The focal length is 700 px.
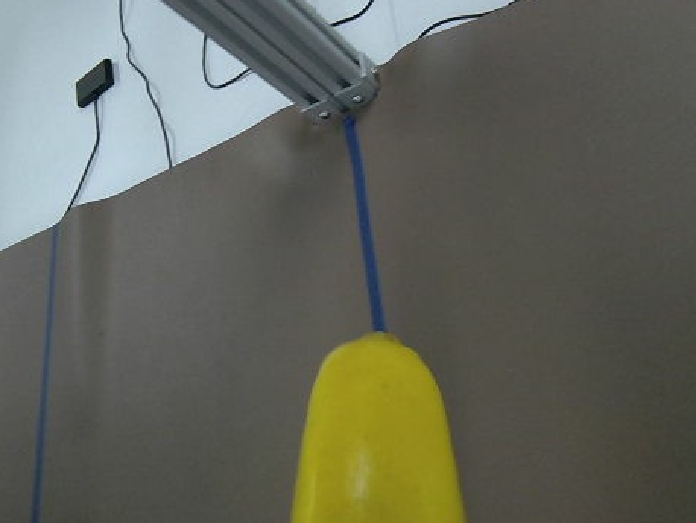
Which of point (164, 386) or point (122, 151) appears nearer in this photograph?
point (164, 386)

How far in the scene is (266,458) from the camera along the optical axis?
1.759 ft

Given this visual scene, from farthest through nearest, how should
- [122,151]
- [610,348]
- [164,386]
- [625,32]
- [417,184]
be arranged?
[122,151]
[164,386]
[417,184]
[625,32]
[610,348]

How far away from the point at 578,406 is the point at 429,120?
24.0 cm

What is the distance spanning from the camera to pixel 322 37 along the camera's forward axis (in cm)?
51.7

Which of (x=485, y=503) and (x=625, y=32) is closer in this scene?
(x=485, y=503)

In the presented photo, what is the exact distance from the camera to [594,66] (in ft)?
1.577

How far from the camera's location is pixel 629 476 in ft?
1.308

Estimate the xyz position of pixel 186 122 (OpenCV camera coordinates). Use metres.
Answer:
(-0.206, -0.177, 0.883)

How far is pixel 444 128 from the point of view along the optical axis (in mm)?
533

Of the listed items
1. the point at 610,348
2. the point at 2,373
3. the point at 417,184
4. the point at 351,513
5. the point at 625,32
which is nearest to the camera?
the point at 351,513

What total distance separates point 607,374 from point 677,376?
37mm

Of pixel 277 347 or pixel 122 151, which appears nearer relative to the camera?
pixel 277 347

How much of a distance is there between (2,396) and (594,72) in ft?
2.179

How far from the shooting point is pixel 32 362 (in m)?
0.735

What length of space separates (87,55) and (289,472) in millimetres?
807

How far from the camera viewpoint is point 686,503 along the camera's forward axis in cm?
38.0

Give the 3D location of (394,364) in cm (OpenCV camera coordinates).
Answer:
(1.1, 2.5, 17.1)

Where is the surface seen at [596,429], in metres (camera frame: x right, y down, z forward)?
(0.144, 0.097, 0.415)

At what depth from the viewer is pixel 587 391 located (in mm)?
424

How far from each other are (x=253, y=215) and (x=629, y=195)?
31.3 cm

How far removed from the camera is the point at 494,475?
1.442 feet

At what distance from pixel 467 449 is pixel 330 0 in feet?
1.822
